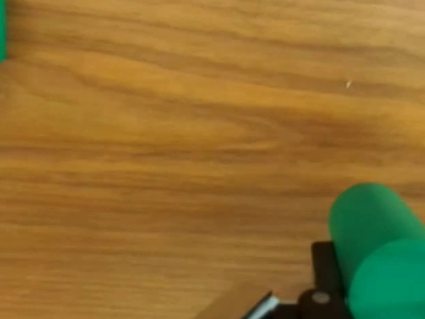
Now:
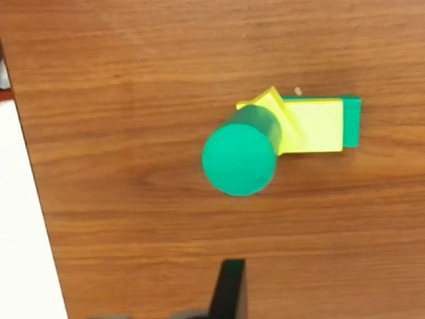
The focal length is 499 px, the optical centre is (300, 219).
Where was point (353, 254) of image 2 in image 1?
[20, 261]
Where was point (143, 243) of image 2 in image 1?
out of view
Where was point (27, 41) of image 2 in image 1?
out of view
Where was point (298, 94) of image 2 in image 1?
out of view
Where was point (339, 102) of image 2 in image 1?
out of view
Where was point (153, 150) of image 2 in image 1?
out of view
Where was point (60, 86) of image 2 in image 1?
out of view
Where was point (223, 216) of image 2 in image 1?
out of view
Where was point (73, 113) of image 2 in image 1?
out of view
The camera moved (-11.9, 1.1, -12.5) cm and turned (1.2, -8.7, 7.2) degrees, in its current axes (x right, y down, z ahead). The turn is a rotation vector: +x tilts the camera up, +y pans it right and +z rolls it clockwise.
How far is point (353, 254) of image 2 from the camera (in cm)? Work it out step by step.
In image 1: (20, 261)
Lens distortion: small
Corrected for the turn = (20, 261) rotated by (-1.2, 8.7, -7.2) degrees = (119, 296)
Shift in x = 119 - 353 = -234 px
Pixels from centre = 119 - 300 = -181 px
Depth = (focal length · move right - pixels from centre · move ahead) / shift = (499 · (-11.9) - (-181) · (-12.5)) / (-234) = (-5938.1 - 2262.5) / (-234) = -8200.6 / (-234) = 35.0 cm
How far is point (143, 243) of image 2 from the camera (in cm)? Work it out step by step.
In image 1: out of view, so can't triangulate
Depth by eye ≈ 35.4 cm
